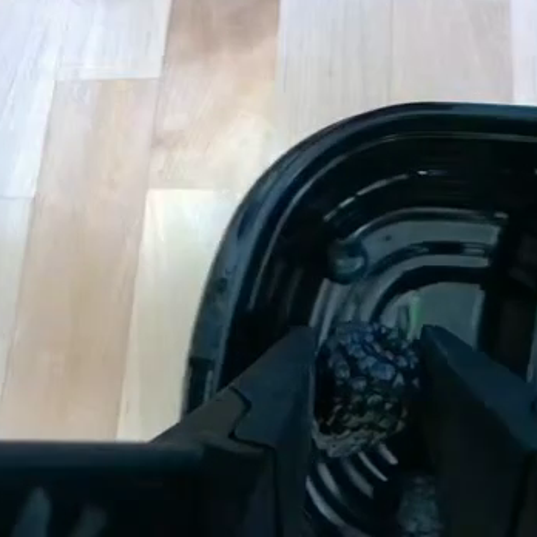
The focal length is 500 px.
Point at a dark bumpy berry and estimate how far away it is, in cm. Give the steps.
Pixel: (368, 366)
Edge pixels: (365, 447), (368, 322)
Size in the image = sqrt((368 - 365)**2 + (447 - 322)**2) = 125 px
True size ~ 2.6 cm
Distance from the camera = focal length * true size / size in the image = 500 * 2.6 / 125 = 10.4 cm
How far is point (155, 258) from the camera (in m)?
0.19
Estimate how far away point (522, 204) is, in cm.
15.8
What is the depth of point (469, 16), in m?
0.20
